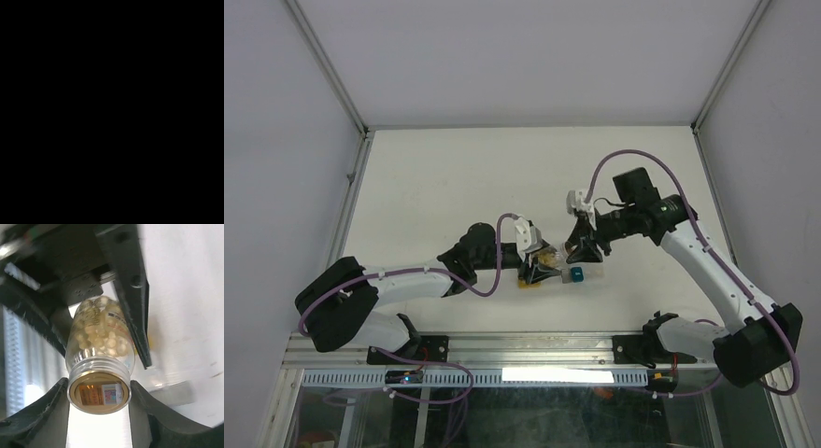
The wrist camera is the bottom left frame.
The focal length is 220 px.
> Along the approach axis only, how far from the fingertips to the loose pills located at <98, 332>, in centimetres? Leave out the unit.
2.6
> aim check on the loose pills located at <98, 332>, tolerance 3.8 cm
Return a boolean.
true
